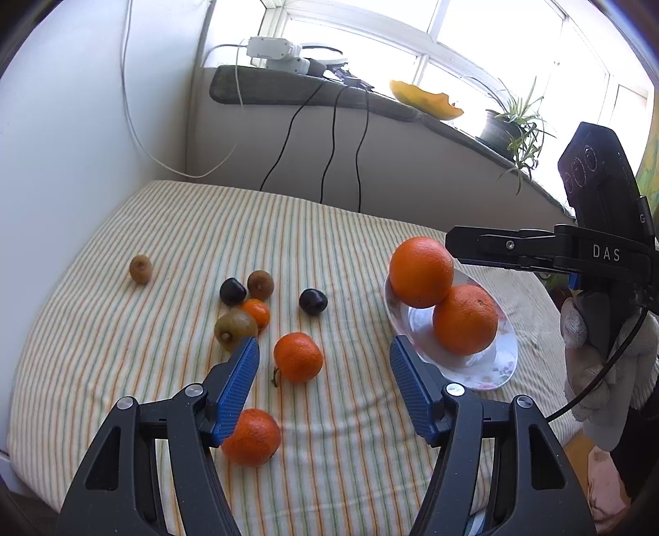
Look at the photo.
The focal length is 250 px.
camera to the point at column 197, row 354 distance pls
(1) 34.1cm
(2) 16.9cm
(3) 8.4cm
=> 2
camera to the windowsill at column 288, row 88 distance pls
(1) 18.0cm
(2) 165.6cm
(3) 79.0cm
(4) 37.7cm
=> 4
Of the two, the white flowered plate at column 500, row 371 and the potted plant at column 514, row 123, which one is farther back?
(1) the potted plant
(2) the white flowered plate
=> 1
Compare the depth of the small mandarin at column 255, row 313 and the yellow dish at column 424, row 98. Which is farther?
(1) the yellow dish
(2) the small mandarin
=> 1
